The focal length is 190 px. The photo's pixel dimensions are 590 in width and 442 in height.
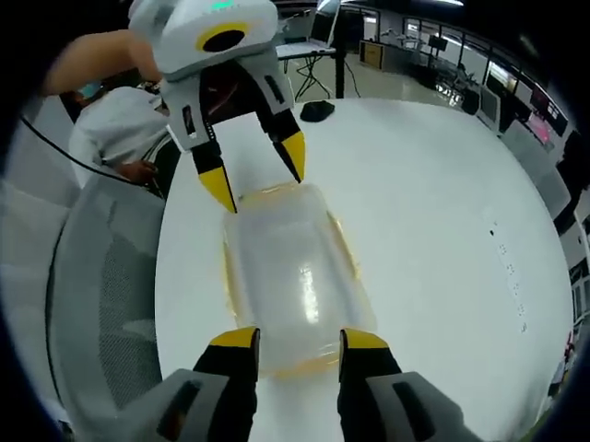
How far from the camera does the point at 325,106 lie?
387 mm

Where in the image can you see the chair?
[101,295]

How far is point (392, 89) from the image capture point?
1913 mm

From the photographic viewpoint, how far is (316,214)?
27.4cm

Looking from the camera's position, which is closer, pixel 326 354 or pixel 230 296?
pixel 326 354

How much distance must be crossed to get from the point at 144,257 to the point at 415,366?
448 millimetres

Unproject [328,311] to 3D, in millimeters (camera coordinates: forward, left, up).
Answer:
(210, -38, -89)

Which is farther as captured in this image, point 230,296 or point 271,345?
point 230,296

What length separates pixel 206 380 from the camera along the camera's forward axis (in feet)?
0.16

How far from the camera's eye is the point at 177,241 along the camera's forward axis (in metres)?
0.28

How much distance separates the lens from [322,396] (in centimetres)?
16.1

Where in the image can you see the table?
(433,230)

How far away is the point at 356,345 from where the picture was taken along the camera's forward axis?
88mm

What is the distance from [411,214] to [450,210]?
89 millimetres

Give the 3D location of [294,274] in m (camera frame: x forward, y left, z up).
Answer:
(0.235, 0.001, -0.049)

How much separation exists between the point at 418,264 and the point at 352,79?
278.4cm

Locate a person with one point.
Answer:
(111, 129)

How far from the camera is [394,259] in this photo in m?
0.23

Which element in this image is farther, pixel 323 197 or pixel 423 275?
pixel 323 197

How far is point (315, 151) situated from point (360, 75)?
3030 millimetres
